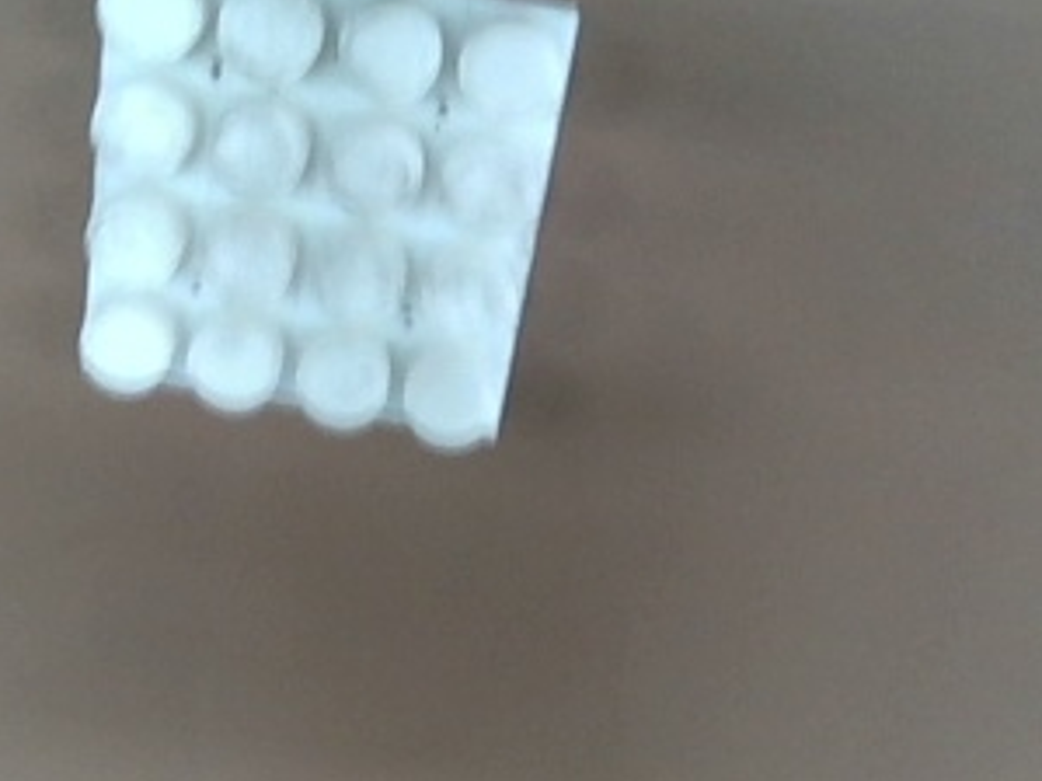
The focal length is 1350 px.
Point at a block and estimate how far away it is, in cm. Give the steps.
Pixel: (325, 134)
Edge pixels: (95, 157), (535, 232)
Apparent span = √((535 - 95)² + (232 - 157)²) = 446 px
Real span ≈ 12.5 cm
Distance from the camera = focal length × real span / apparent span = 1350 × 12.5 / 446 = 37.8 cm
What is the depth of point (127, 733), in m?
0.48
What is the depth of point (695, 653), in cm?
44.9
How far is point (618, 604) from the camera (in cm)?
44.4
